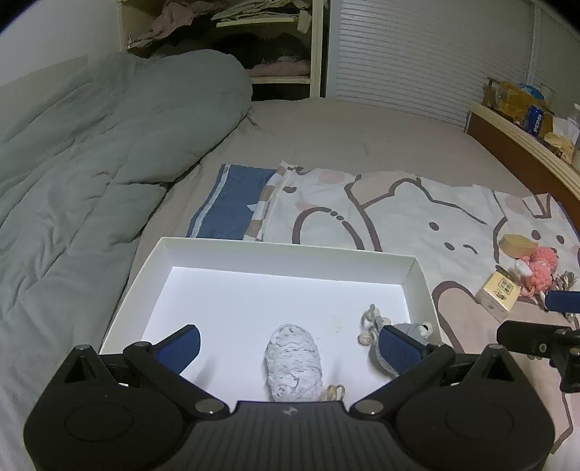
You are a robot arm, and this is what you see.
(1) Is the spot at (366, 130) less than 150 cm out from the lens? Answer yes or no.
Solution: Yes.
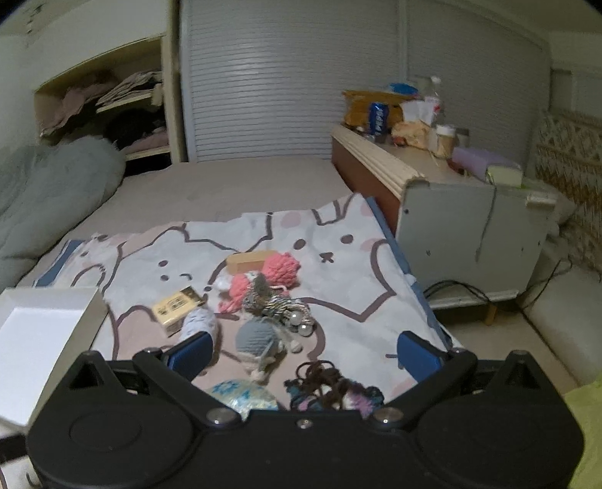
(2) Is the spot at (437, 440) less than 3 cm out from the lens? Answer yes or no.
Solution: No.
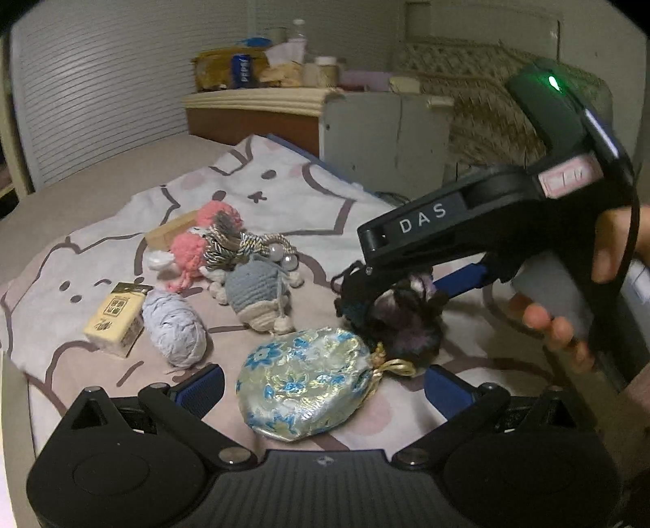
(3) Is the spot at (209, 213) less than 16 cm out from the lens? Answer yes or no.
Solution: No.
